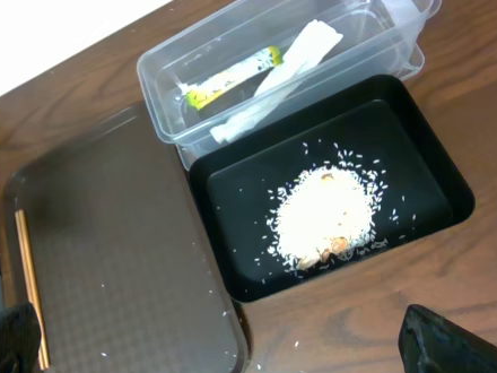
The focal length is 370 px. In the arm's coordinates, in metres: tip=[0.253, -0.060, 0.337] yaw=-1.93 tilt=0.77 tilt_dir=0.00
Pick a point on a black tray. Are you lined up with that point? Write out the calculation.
Black tray: at (367, 119)
Spot straight below the gripper: (315, 315)
Error right in the image ≈ 0.078 m
Error up in the image ≈ 0.230 m
Image right, in the arm's axes = (cos(yaw), sin(yaw)) = (cos(-1.93), sin(-1.93)) = (-0.352, -0.936)
Image up, in the arm's axes = (-sin(yaw), cos(yaw)) = (0.936, -0.352)
Move = error right · image right + error up · image up = 0.078 · (-0.352, -0.936) + 0.230 · (0.936, -0.352) = (0.188, -0.154) m
Goal = tip + move = (0.253, -0.060) + (0.188, -0.154) = (0.441, -0.214) m
Distance to move = √(0.188² + (-0.154)²) = 0.243 m
Lined up (within 0.02 m)? 0.243 ≥ 0.02, so no
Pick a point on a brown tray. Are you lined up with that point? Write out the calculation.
Brown tray: at (146, 346)
Spot straight below the gripper: (315, 315)
Error right in the image ≈ -0.209 m
Error up in the image ≈ -0.039 m
Image right, in the arm's axes = (cos(yaw), sin(yaw)) = (cos(-1.93), sin(-1.93)) = (-0.352, -0.936)
Image up, in the arm's axes = (-sin(yaw), cos(yaw)) = (0.936, -0.352)
Move = error right · image right + error up · image up = -0.209 · (-0.352, -0.936) + (-0.039) · (0.936, -0.352) = (0.037, 0.209) m
Goal = tip + move = (0.253, -0.060) + (0.037, 0.209) = (0.290, 0.149) m
Distance to move = √(0.037² + 0.209²) = 0.212 m
Lined up (within 0.02 m)? 0.212 ≥ 0.02, so no
